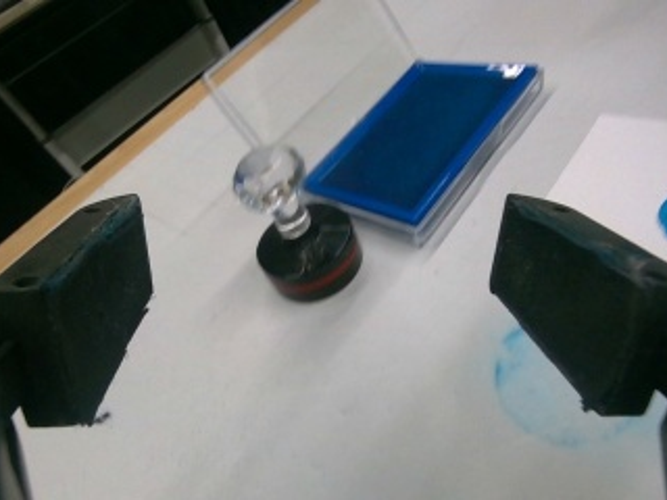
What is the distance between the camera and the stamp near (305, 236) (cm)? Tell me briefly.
Approximately 22.7 cm.

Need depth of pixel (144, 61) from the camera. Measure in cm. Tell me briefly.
Maybe 160.8 cm.

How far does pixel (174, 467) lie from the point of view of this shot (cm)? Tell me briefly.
Its depth is about 19.3 cm.

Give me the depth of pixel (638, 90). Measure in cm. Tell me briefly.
About 25.6 cm.

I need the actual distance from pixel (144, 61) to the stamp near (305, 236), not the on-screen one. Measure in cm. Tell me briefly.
Somewhere around 168.9 cm.

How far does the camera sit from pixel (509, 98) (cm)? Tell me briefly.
Depth: 26.4 cm.

